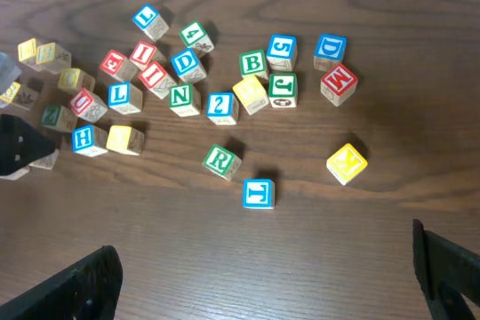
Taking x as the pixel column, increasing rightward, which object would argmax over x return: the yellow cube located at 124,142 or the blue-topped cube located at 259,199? the blue-topped cube
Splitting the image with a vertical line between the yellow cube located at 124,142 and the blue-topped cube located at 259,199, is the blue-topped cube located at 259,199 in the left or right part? right
